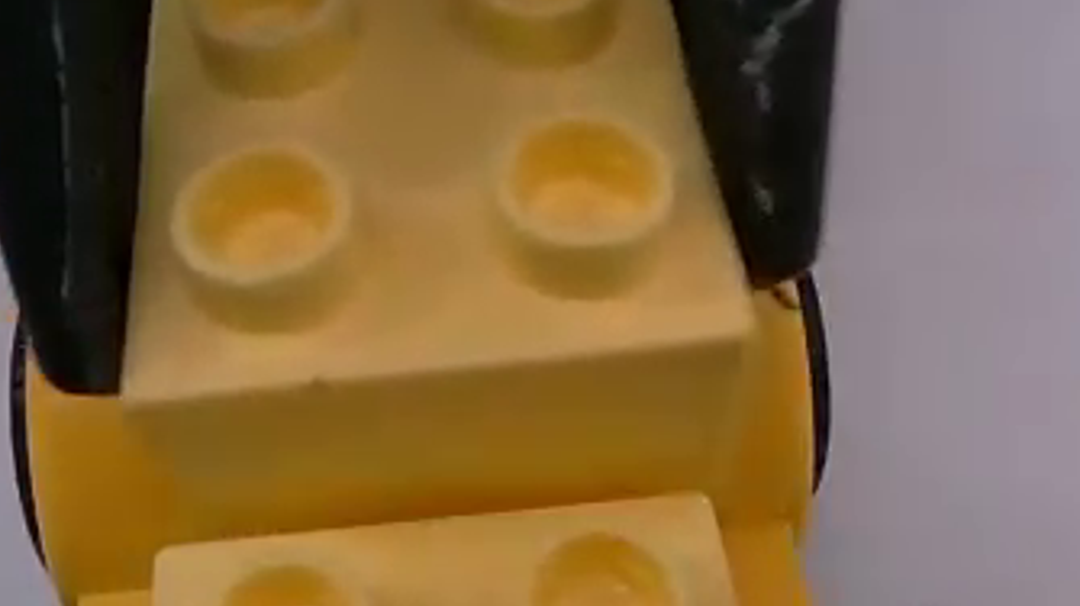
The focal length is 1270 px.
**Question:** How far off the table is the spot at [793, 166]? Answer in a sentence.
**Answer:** Its height is 54 millimetres.

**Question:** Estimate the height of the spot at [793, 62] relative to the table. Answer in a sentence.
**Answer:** It's 59 millimetres up.

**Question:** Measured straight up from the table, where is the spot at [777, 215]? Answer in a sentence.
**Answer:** It's 52 millimetres up.

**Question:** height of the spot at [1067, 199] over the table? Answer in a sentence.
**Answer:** Its height is 0 millimetres.

